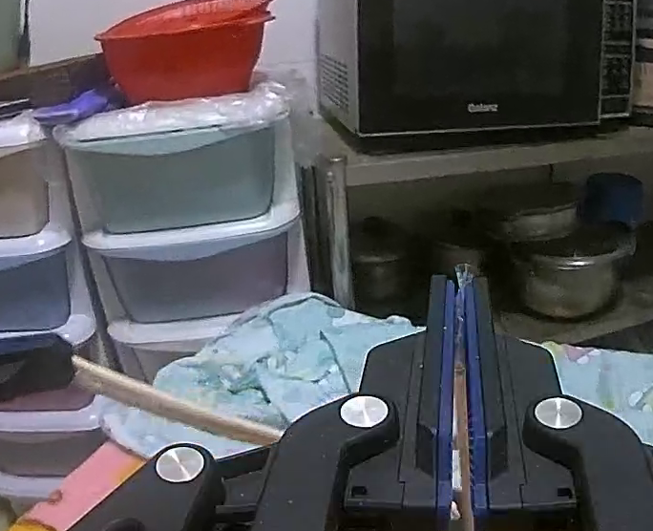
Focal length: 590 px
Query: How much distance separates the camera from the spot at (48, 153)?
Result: About 80 cm.
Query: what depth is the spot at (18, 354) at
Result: About 19 cm.
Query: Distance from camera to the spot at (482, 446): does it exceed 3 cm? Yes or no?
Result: Yes.
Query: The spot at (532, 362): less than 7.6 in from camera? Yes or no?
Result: Yes.
